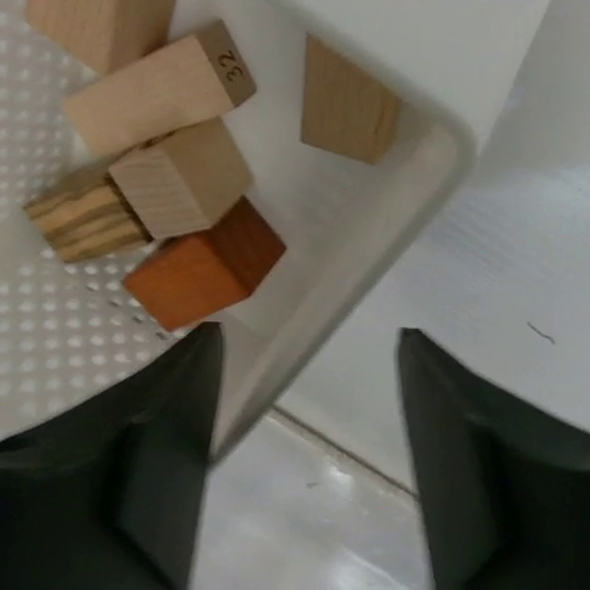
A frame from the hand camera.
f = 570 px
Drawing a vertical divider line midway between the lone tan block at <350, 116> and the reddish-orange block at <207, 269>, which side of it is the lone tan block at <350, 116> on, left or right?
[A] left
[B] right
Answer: B
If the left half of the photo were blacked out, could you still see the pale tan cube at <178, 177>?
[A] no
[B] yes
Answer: A
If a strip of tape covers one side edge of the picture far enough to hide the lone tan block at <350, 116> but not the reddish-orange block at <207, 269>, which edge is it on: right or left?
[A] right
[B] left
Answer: A
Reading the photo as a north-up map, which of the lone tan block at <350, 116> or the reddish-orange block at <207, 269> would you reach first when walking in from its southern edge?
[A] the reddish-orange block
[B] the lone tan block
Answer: A
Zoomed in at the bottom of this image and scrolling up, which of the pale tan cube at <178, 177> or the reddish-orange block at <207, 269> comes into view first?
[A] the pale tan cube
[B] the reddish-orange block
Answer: B
